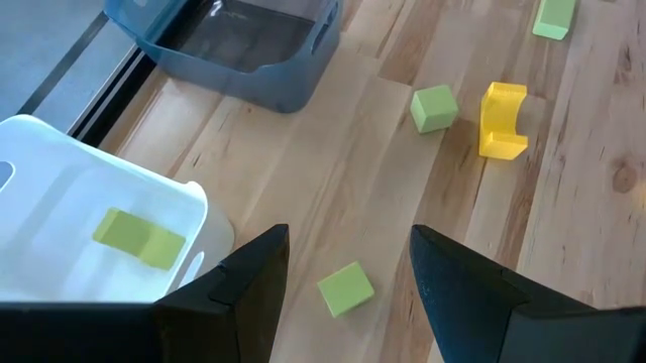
What width must the gripper clear to close on the green cube at (344, 288)? A rough figure will do. Tell me briefly. Maybe 4 cm.
Please report the distance between the lens and the green cube at (344, 288). A rough figure will do. Tell me briefly. The camera is 25 cm from the green cube at (344, 288).
How far off is the green block at (140, 239) from whoever took this picture? A rough figure will do. Tell me briefly. Looks like 28 cm.
